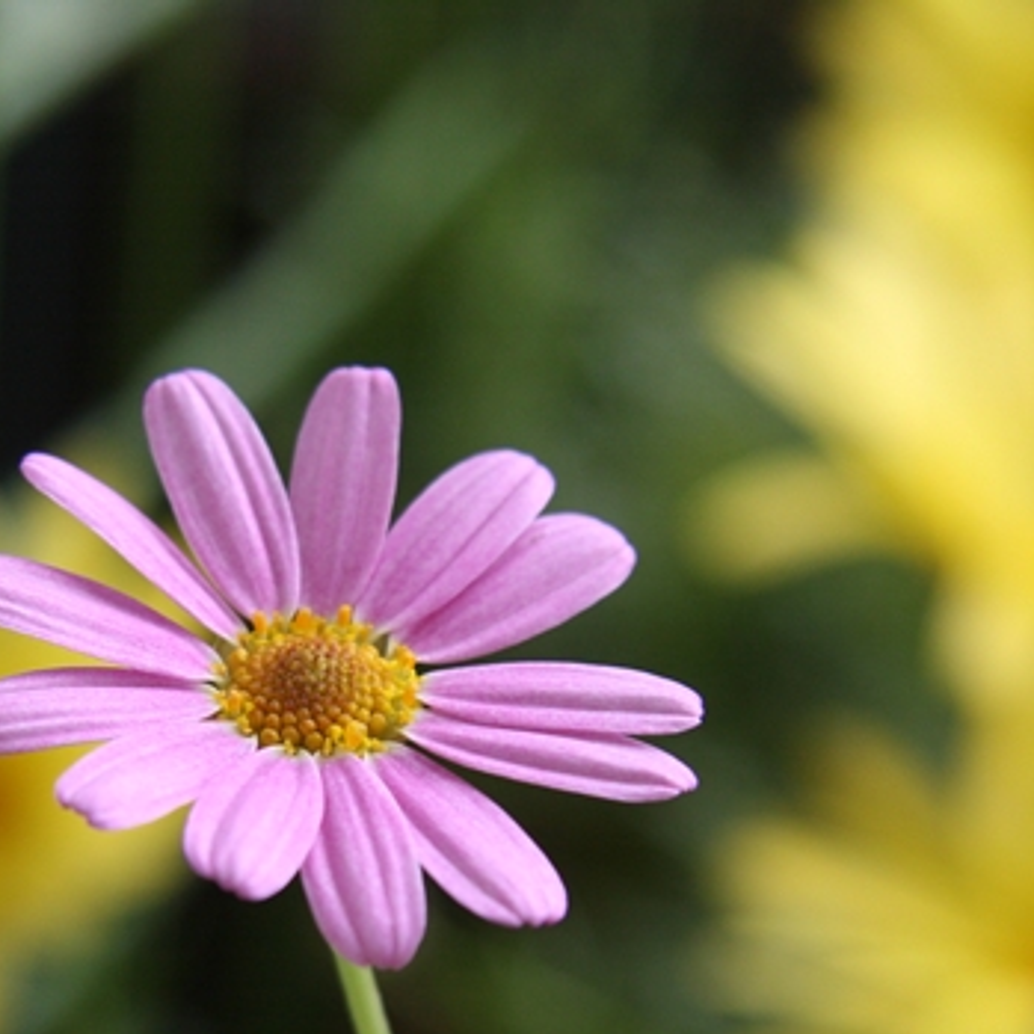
Give me the longest visible dimension of the pink petal near <558, 759>. Reply in plain English. Answer: About 1.7 cm, I think.
How big is the flower disc florets near <318, 685> along its longest side? Reply in plain English. Answer: It measures roughly 1.3 cm.
How much distance separates the camera from the pink petal near <558, 759>? Reply in plain English. Answer: Looks like 17.8 cm.
What's the 3D distance the pink petal near <558, 759> to the daisy bloom near <327, 668>? Reply in plain English. Answer: Close to 2.2 cm.
What's the z-distance of the flower disc florets near <318, 685> from the camera? Reply in plain English. Answer: About 19.5 cm from the camera.
